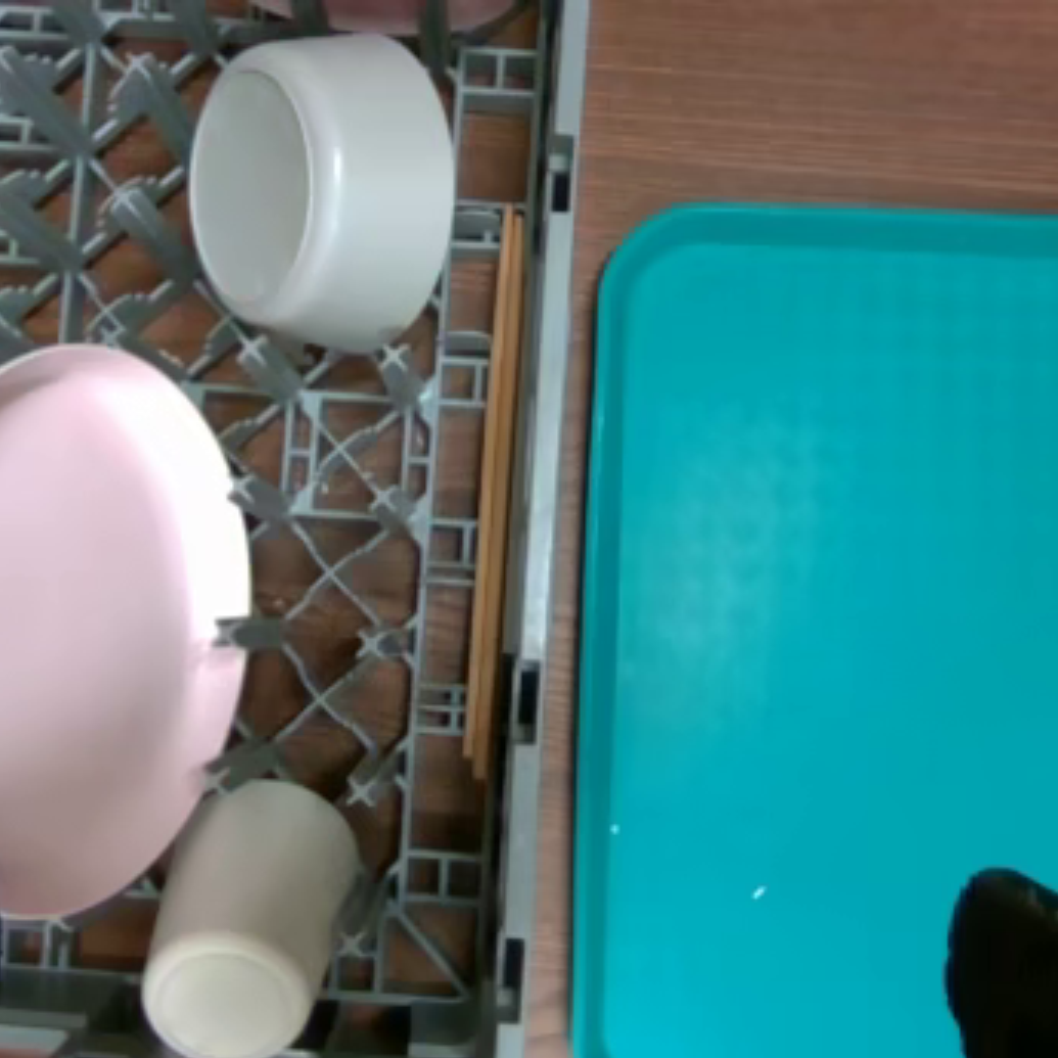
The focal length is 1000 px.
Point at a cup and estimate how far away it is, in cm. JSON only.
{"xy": [246, 924], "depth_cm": 33.3}
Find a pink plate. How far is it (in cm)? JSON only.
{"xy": [50, 657], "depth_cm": 32.9}
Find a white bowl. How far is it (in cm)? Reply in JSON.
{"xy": [326, 185], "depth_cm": 32.6}
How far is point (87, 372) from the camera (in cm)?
33.3
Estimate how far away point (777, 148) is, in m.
0.460
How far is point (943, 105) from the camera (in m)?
0.461
